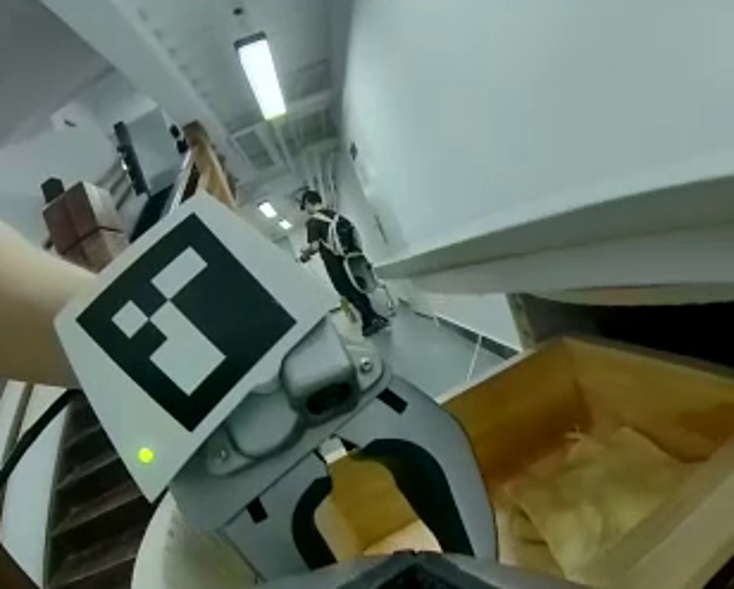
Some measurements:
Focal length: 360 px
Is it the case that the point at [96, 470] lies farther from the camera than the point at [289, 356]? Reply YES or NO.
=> YES
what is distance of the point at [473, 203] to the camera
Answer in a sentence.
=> I'd estimate 162.3 centimeters.
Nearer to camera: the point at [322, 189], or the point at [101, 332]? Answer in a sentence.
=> It looks like the point at [101, 332] is nearer.
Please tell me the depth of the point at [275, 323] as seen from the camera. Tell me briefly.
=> Estimated at 12.3 centimeters.
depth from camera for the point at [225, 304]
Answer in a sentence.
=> That's 11.9 centimeters.
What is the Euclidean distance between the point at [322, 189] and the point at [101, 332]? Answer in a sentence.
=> It comes to 535.5 centimeters.
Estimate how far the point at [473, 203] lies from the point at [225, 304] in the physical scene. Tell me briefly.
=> Just about 164.7 centimeters.
